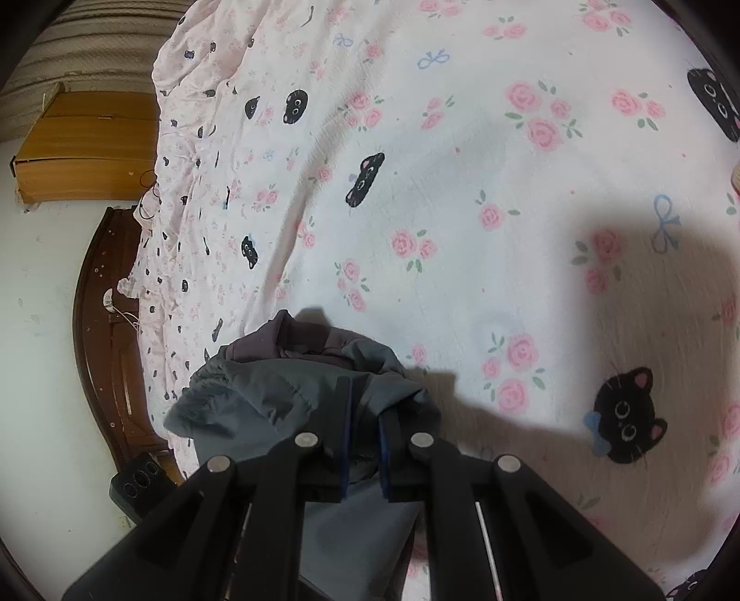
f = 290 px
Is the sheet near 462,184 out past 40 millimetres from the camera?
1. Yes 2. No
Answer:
1
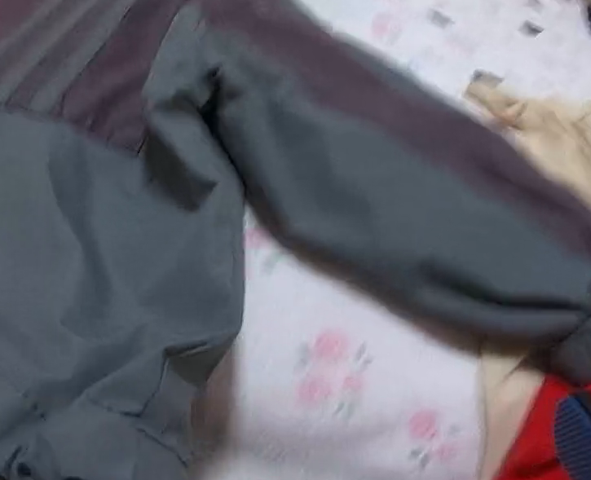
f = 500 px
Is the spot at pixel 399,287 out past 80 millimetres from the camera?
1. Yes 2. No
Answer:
1
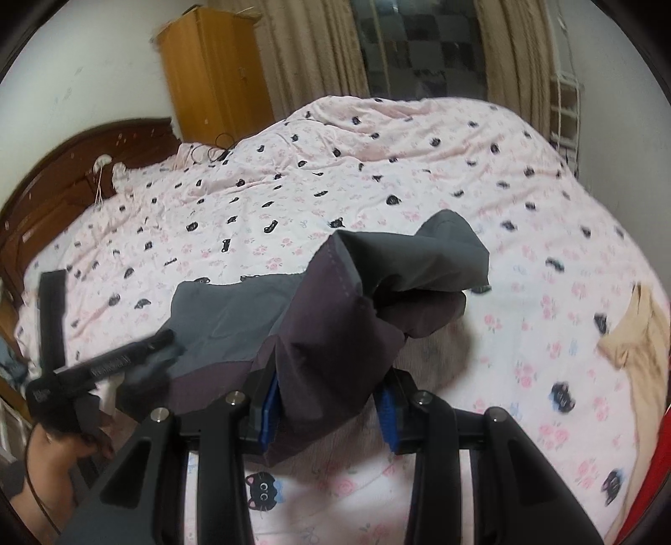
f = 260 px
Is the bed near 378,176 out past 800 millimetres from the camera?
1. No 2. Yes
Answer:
1
